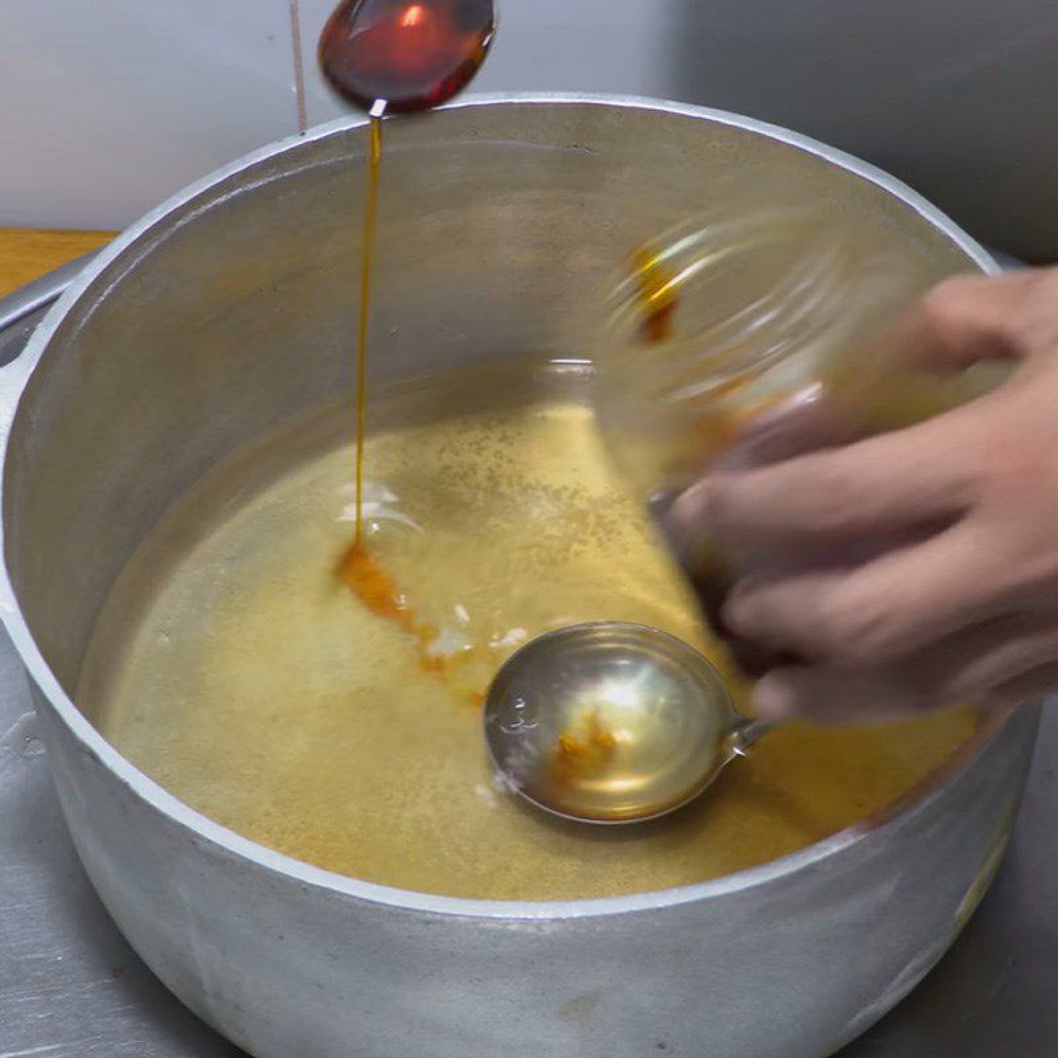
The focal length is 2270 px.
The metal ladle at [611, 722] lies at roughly 0.75 metres from the camera.
